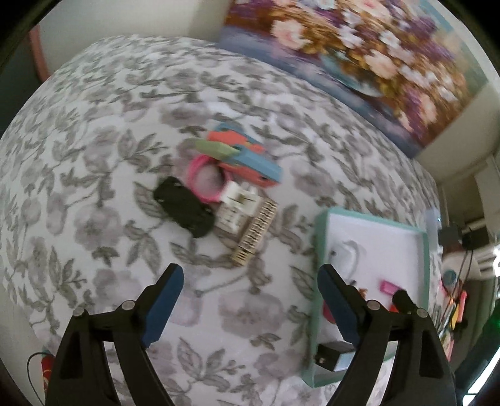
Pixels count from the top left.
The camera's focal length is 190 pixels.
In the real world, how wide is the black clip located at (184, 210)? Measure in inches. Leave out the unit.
1.4
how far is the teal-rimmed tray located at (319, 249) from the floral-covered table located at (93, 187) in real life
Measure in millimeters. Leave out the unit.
297
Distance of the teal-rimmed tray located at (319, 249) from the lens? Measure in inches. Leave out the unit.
8.7
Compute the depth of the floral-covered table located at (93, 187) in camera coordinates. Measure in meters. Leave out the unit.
0.184
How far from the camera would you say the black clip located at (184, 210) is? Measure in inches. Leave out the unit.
7.2
